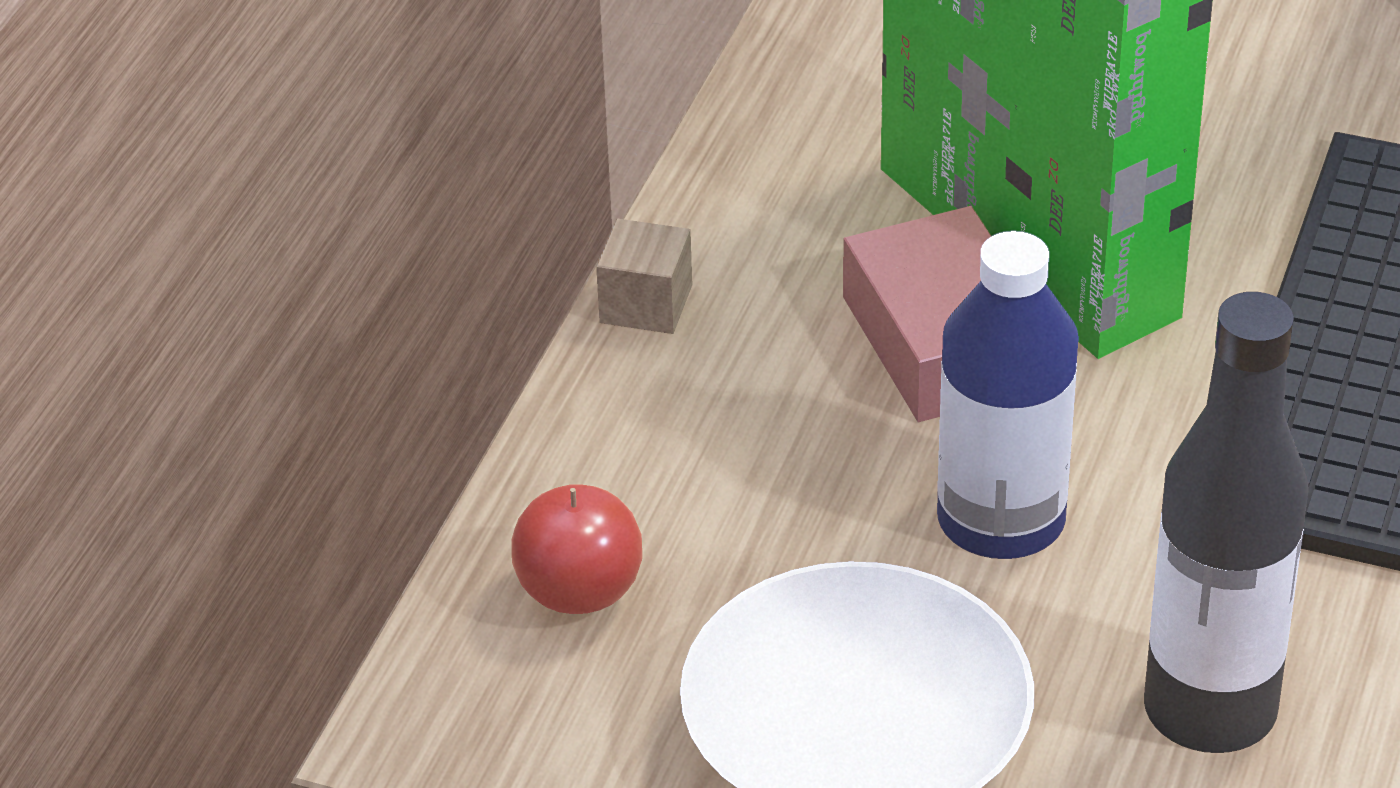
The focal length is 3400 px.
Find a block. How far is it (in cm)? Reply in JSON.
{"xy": [644, 276], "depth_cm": 169.4}
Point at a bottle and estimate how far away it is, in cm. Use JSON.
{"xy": [1007, 406], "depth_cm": 152.8}
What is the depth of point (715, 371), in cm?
169.5
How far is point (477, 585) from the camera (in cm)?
159.0
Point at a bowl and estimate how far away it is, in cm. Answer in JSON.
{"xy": [857, 682], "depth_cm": 153.3}
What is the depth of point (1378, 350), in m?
1.67
